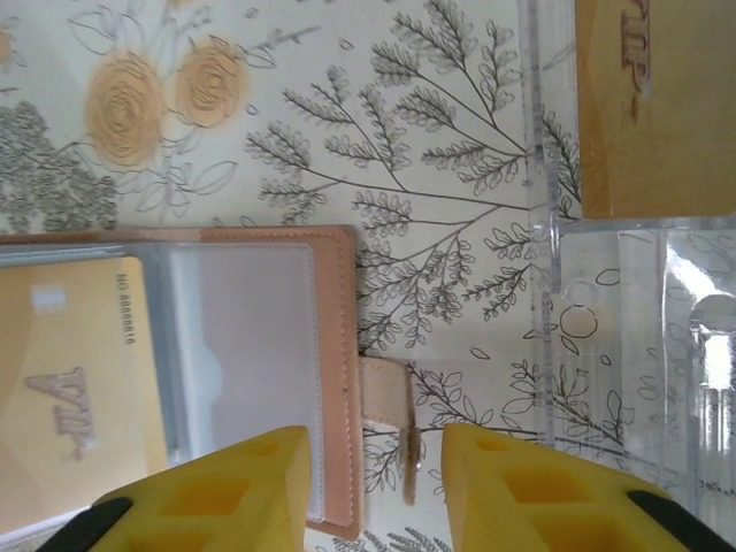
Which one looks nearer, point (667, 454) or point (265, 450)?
point (265, 450)

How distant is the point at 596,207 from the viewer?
11.2cm

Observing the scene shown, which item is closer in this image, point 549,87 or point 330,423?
point 549,87

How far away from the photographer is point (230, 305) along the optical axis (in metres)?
0.161

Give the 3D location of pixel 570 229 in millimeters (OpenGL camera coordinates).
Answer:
(51, 12, -115)

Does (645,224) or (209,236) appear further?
(209,236)

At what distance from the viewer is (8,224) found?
0.667 ft

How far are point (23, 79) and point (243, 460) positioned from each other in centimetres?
20.3

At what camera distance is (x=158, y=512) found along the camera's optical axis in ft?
0.201

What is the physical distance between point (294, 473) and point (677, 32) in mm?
124

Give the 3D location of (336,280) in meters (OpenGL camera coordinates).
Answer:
(-0.011, -0.001, -0.143)

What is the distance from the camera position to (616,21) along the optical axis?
10.5 centimetres

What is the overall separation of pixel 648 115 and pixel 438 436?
10.3 centimetres

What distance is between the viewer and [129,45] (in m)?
0.163

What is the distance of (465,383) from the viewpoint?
13.1 cm

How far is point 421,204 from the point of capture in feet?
0.425

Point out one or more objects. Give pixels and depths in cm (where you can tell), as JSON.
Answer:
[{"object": "reddish-tan leather folding card holder", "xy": [335, 346], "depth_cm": 14.6}, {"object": "clear acrylic tray", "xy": [621, 312]}]

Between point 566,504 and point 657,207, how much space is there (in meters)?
0.078
